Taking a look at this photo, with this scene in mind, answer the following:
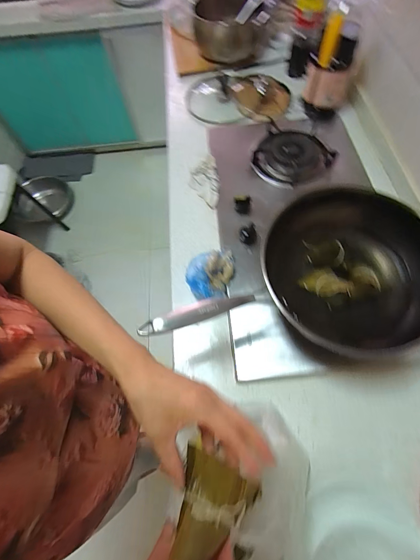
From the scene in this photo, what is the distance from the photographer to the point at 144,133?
1.741 metres

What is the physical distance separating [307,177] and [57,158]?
1694 mm

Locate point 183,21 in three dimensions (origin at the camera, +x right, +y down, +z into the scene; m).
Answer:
(-0.096, -0.953, 0.982)

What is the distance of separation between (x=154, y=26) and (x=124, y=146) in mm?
780

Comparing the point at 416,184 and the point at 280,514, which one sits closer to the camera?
the point at 280,514

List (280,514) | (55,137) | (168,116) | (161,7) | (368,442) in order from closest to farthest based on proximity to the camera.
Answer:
(280,514) < (368,442) < (168,116) < (161,7) < (55,137)

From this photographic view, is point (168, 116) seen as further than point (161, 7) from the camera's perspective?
No

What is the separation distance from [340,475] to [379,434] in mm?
97

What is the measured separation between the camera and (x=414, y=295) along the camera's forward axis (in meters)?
0.462

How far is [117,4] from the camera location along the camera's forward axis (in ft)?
3.583

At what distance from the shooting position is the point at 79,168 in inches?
70.24

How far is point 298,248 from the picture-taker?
55.1 centimetres

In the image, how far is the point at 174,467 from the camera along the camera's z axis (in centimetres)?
27.6

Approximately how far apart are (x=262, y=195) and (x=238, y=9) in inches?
29.44

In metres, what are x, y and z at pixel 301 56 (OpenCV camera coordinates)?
(0.305, -0.746, 0.882)

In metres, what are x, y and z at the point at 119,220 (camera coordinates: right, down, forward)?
(-0.581, -0.395, 1.811)

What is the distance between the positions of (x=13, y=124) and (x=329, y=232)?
6.570 ft

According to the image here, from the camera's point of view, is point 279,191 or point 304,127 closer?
point 279,191

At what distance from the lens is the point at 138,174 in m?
1.831

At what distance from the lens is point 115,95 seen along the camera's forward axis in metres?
1.546

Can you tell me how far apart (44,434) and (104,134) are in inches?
75.10

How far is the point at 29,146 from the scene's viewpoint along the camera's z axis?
1761 mm

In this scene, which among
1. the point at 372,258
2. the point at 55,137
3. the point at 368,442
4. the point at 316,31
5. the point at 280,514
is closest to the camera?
the point at 280,514
